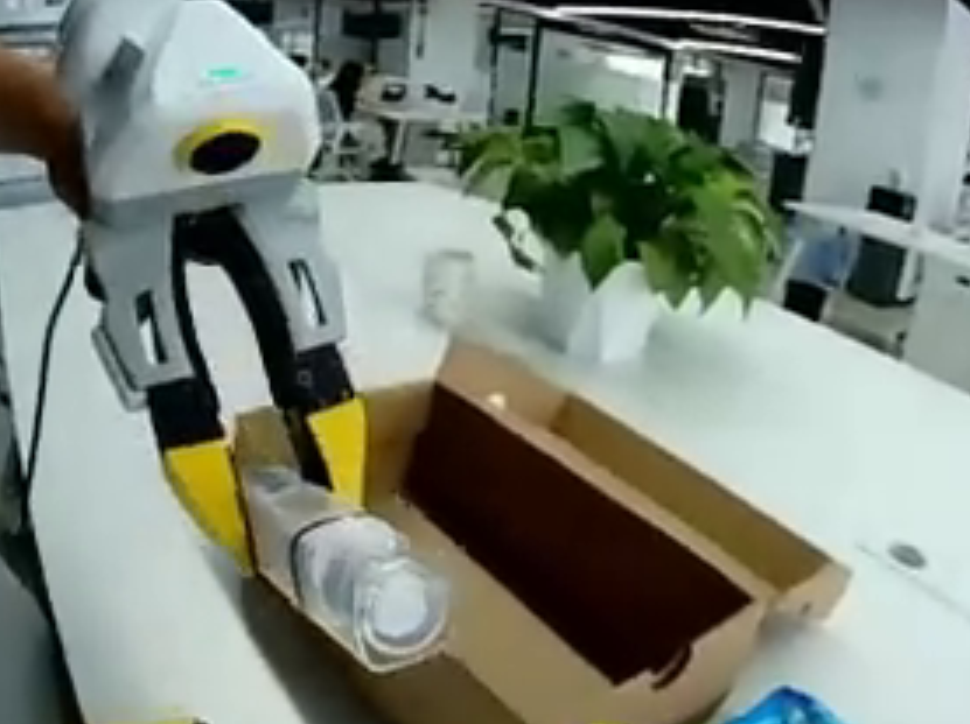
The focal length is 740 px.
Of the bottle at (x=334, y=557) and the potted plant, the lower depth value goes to the bottle.
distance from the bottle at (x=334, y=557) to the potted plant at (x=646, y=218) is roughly 66.8 centimeters
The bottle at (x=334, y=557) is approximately 3.1 centimeters in width.
